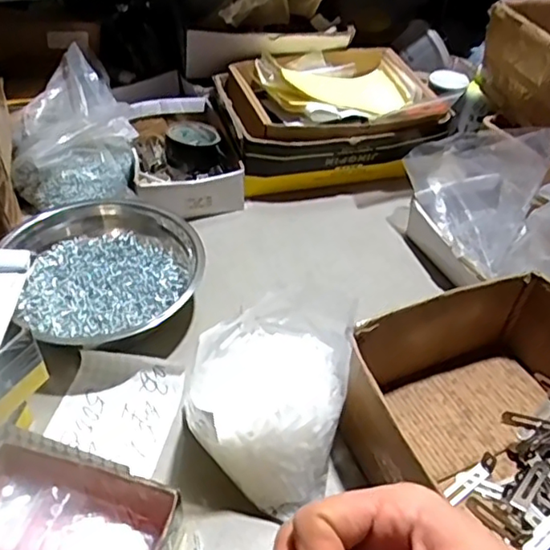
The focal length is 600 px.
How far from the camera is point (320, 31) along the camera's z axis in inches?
39.86

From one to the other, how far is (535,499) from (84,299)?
542mm

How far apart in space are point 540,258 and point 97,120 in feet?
2.10

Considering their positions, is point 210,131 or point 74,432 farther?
point 210,131

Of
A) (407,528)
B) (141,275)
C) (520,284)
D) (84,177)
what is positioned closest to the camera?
(407,528)

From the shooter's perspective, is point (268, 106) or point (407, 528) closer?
point (407, 528)

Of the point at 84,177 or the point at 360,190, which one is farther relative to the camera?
the point at 360,190

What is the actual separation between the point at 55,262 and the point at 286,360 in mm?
348

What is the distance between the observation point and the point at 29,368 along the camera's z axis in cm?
54.4

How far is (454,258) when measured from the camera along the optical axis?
30.48 inches

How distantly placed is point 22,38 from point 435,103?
25.97 inches

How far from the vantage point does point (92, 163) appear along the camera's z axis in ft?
2.84

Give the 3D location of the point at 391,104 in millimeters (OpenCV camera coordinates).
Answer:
(195, -285, 1000)

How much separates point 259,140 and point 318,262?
0.19 m

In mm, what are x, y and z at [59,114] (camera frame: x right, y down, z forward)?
(-311, -232, 862)

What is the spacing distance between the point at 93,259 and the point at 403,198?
468 millimetres

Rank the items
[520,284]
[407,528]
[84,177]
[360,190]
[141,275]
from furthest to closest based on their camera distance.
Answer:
[360,190], [84,177], [141,275], [520,284], [407,528]

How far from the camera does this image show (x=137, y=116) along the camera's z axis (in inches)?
40.64

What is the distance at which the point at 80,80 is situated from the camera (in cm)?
85.9

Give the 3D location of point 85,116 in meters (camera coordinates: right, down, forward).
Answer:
(-0.270, -0.226, 0.848)

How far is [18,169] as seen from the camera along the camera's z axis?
879 millimetres

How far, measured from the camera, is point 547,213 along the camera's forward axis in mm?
738

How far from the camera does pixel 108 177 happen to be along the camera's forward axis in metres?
0.86
